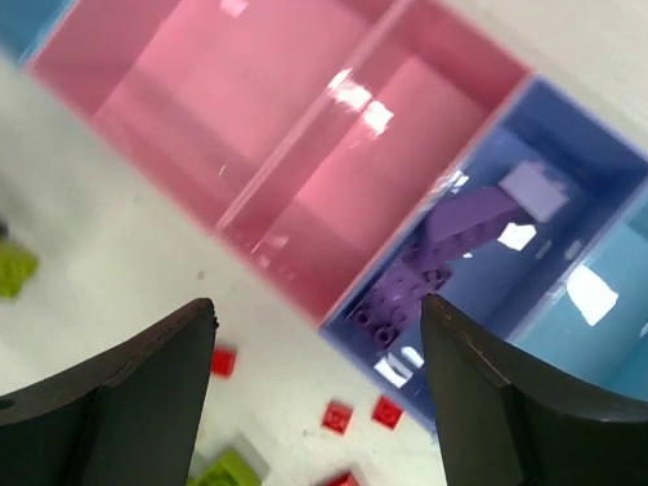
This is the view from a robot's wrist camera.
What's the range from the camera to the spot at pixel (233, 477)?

I'd say 12.3 in.

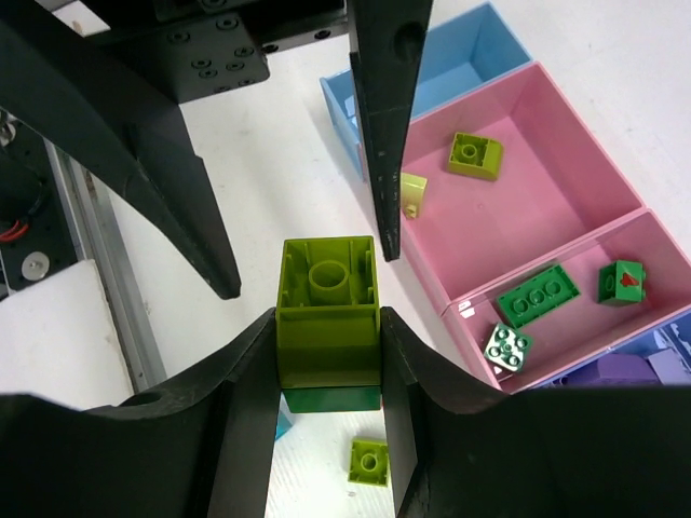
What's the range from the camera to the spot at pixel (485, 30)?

I'd say 15.5 in.

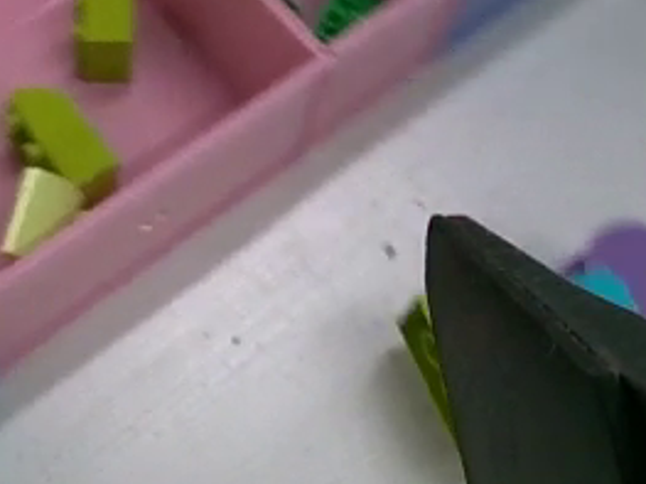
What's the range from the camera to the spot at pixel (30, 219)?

I'd say 12.3 in.

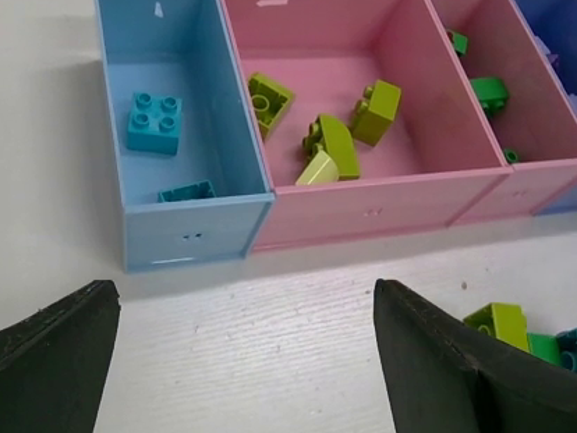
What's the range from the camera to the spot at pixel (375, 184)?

I'd say 11.5 in.

